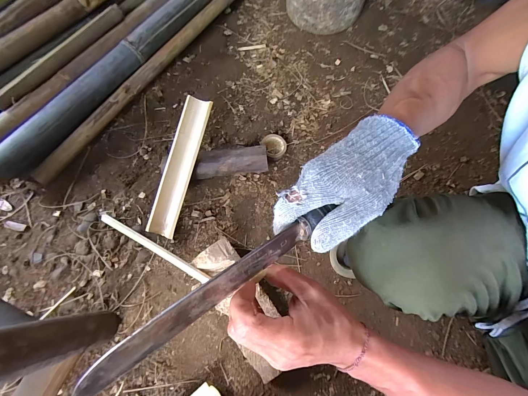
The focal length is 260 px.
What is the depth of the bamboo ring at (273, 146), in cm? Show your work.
Endpoints: (267, 134), (281, 157)
Real size ~ 7.6 cm
Size in pixels = sqrt((281 - 267)**2 + (157 - 134)**2) = 27 px
Distance from the camera = focal length * real size / size in pixels = 260 * 7.6 / 27 = 73.2 cm
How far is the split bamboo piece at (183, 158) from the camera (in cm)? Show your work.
Endpoints: (199, 99), (158, 234)
Real size ~ 35.2 cm
Size in pixels = sqrt((199 - 158)**2 + (234 - 99)**2) = 141 px
Distance from the camera = focal length * real size / size in pixels = 260 * 35.2 / 141 = 64.9 cm
